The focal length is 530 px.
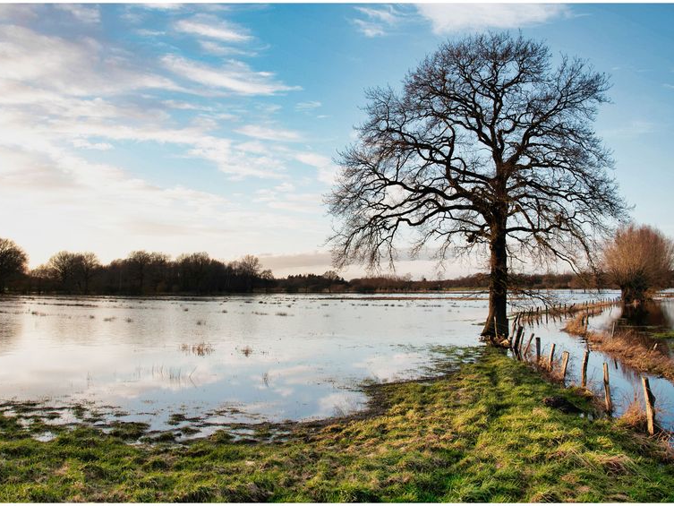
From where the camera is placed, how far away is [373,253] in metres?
25.6

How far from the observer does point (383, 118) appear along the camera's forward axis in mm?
25067

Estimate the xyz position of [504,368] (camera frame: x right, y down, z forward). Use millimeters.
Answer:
(5788, 4002, 18444)

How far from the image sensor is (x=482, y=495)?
23.8ft

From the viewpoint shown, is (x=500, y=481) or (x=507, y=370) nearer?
(x=500, y=481)

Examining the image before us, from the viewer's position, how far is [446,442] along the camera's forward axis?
9859mm

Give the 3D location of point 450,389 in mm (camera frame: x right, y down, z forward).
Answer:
(3294, 3954, 15418)

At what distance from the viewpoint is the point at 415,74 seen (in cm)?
2494

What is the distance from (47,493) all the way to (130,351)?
17085 mm

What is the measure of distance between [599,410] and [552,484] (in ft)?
21.5

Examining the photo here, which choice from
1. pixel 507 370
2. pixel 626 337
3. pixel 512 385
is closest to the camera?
pixel 512 385

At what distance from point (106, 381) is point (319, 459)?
409 inches

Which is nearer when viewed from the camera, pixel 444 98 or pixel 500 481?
pixel 500 481

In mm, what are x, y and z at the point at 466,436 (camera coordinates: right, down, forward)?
(2522, 3574, 10344)

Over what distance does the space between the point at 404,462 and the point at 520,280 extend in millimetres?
18134

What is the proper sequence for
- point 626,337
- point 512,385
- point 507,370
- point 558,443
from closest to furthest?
point 558,443 < point 512,385 < point 507,370 < point 626,337

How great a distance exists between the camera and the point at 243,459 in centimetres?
902

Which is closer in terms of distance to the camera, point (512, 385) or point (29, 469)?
point (29, 469)

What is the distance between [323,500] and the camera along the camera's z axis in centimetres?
726

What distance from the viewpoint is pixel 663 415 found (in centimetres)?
1318

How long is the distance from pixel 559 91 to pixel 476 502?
2210 cm

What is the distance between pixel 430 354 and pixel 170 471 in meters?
16.6

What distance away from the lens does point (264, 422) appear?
12.0 meters
